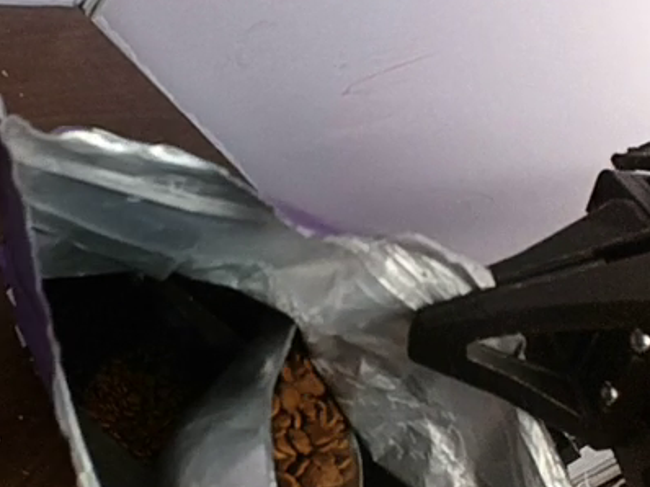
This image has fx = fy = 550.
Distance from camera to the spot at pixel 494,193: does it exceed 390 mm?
Yes.
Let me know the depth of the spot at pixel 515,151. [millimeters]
621 mm.
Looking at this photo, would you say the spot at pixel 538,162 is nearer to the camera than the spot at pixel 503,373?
No.
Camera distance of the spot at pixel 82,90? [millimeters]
542 mm.
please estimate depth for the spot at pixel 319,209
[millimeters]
711 mm.
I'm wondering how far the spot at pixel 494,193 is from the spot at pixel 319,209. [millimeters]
222 mm.
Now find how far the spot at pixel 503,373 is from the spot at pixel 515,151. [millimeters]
533 mm.
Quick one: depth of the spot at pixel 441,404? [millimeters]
159 mm.
